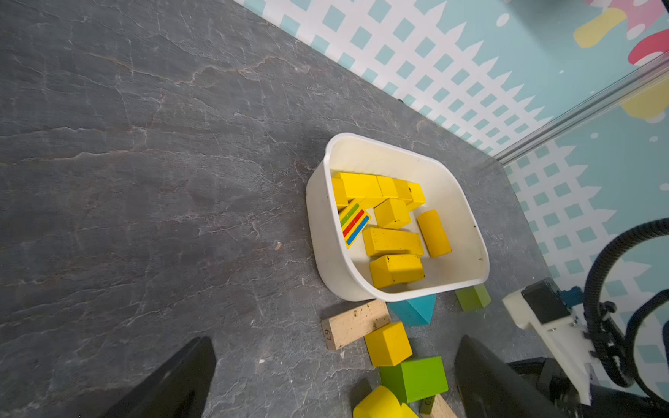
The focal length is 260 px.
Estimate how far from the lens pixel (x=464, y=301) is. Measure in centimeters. 36.7 centimeters.
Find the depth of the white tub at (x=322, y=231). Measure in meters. 0.237 meters.
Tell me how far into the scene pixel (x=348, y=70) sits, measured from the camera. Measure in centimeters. 46.2 centimeters.
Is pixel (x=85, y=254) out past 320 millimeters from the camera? No.
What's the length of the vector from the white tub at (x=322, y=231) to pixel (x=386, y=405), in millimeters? 145 millimeters.
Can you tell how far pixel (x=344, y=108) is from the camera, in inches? 16.0 inches.
